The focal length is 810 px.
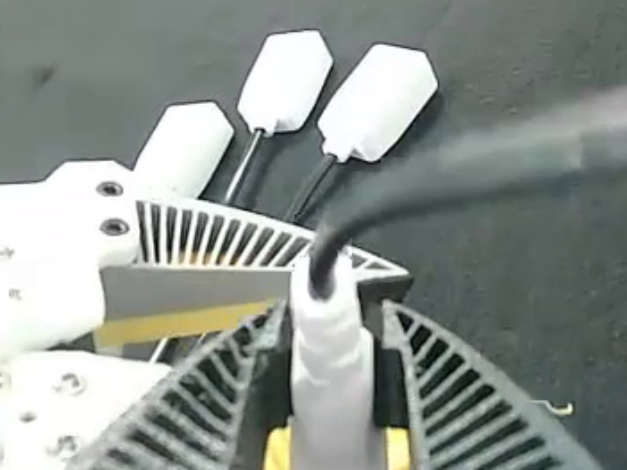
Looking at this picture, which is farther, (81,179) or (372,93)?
(372,93)

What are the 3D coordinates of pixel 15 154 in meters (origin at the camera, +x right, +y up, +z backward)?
(-0.150, 0.041, -0.419)

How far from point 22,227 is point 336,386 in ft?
0.213

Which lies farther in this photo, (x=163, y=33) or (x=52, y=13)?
(x=52, y=13)

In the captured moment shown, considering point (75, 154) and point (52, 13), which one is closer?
point (75, 154)

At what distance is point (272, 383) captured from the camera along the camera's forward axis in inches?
4.53

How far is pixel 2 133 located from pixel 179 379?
368mm

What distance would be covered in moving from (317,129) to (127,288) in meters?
0.190

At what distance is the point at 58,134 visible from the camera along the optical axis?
0.416m

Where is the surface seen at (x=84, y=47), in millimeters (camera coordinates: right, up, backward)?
(-129, 106, -464)

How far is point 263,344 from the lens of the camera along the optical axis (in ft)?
0.377

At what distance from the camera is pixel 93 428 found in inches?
4.79

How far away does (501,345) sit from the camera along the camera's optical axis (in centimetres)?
24.0

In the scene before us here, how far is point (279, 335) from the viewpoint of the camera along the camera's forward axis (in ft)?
0.387

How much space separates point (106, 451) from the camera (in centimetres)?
9.4

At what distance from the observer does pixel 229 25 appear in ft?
1.362

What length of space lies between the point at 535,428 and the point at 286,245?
8.8 cm

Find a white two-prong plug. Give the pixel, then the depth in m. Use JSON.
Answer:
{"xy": [329, 397], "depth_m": 0.112}
